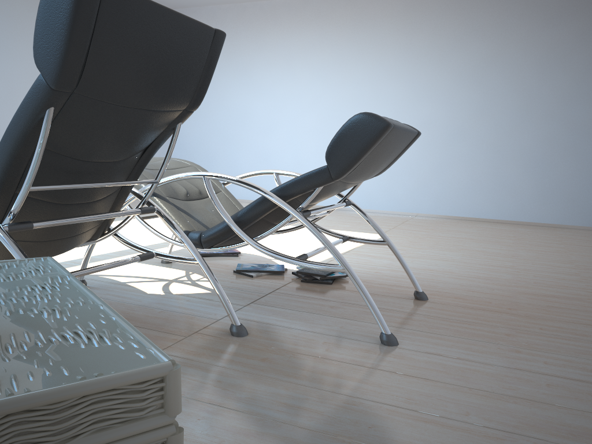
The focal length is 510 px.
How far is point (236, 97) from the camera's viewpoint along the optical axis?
25.4 feet

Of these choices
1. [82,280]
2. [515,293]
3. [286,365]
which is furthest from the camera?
[515,293]

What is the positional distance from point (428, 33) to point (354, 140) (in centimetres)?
510

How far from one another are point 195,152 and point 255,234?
581 cm

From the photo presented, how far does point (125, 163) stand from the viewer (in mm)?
2024

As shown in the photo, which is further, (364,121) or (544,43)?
(544,43)

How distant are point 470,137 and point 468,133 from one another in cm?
6

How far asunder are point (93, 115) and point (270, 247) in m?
2.63

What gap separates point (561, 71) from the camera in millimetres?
6011

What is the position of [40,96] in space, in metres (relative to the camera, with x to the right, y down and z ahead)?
(-0.74, -0.37, 1.49)

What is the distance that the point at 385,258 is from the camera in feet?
12.9

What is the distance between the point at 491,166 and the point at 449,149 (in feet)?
1.84

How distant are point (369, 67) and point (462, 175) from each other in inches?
74.5

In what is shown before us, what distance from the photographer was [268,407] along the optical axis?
5.13 ft

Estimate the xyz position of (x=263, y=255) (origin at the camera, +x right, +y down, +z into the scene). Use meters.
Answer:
(-0.25, 0.25, 3.86)

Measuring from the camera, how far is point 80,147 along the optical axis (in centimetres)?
174

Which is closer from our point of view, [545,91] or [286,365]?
[286,365]

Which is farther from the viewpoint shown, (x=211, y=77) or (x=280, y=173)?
(x=280, y=173)

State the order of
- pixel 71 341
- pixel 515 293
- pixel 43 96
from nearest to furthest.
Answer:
pixel 71 341 < pixel 43 96 < pixel 515 293

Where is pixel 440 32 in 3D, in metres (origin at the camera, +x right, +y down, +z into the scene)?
(1.83, -2.40, 6.49)

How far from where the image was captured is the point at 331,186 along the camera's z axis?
234cm

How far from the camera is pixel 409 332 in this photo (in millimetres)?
2283

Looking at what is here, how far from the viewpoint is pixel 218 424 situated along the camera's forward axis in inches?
57.4
